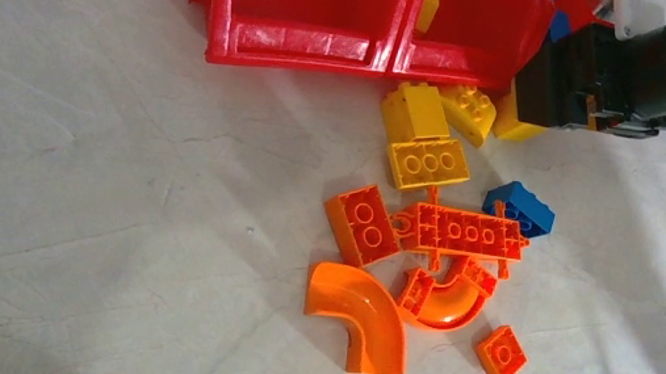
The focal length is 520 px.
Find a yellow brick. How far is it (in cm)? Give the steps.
Pixel: (414, 113)
Opposite edges: (382, 116), (442, 108)
Apparent span = √((442 - 382)² + (116 - 108)²) = 61 px
Actual span ≈ 4.4 cm
Distance = focal length · actual span / apparent span = 520 · 4.4 / 61 = 37.5 cm
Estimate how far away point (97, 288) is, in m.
0.259
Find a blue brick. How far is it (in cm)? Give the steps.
Pixel: (524, 206)
Opposite edges: (490, 190), (552, 228)
Apparent span = √((552 - 490)² + (228 - 190)²) = 73 px
Actual span ≈ 5.7 cm
Distance = focal length · actual span / apparent span = 520 · 5.7 / 73 = 40.6 cm
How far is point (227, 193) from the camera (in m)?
0.307
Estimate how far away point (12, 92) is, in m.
0.259
